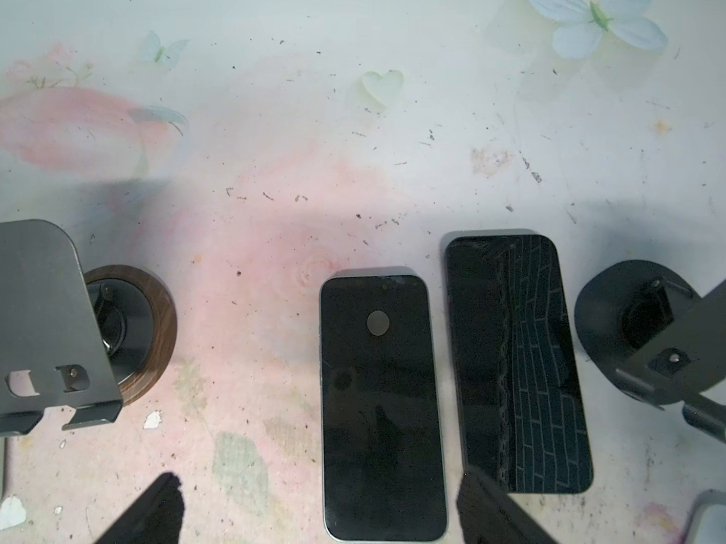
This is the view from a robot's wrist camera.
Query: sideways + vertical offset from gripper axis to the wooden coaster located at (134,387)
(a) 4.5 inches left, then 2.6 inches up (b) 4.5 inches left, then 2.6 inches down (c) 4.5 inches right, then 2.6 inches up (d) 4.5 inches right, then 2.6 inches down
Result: b
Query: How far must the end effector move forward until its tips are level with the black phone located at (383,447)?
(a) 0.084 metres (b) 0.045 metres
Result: a
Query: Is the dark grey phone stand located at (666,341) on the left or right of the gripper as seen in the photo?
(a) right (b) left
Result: a
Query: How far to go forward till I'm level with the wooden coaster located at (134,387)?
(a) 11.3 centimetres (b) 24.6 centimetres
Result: a
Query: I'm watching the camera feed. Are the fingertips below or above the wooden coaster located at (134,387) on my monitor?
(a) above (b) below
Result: b
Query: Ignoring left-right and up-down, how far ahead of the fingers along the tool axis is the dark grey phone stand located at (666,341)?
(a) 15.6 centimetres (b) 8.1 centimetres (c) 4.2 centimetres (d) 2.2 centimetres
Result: b
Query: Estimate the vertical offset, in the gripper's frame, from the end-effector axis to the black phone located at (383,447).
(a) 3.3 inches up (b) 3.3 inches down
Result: b
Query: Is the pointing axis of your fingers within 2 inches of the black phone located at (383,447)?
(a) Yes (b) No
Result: b
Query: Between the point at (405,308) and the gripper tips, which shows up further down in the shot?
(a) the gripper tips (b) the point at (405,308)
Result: a
